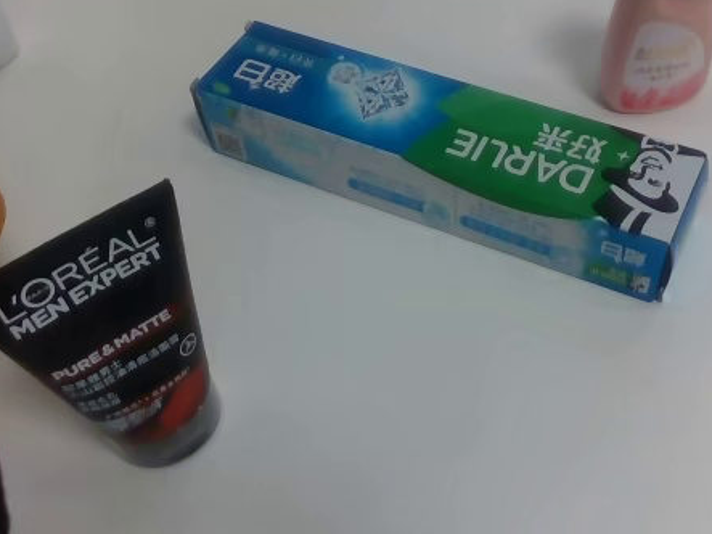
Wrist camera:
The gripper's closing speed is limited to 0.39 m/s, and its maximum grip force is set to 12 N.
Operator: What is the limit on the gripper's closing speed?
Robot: The gripper's closing speed is limited to 0.39 m/s.
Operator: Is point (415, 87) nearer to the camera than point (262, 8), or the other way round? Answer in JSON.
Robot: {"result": "point (415, 87)"}
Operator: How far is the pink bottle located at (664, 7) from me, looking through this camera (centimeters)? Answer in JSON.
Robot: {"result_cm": 43.1}
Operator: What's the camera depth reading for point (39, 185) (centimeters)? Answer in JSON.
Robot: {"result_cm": 48.6}
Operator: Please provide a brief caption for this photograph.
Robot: Toiletries on a white surface
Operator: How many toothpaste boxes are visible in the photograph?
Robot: One toothpaste box
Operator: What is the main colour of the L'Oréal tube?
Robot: Black
